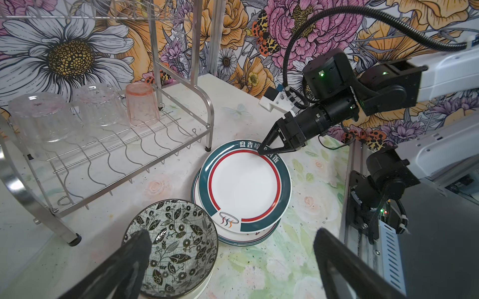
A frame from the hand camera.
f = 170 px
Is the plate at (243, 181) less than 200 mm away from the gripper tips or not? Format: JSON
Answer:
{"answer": false}
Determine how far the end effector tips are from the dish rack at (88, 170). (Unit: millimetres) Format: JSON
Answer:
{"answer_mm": 414}
